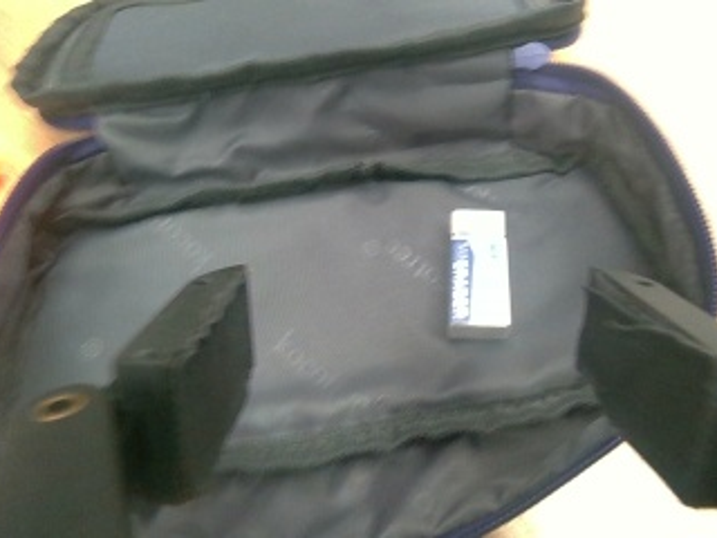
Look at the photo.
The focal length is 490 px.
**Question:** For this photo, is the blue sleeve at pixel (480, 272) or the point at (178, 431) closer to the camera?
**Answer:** point at (178, 431)

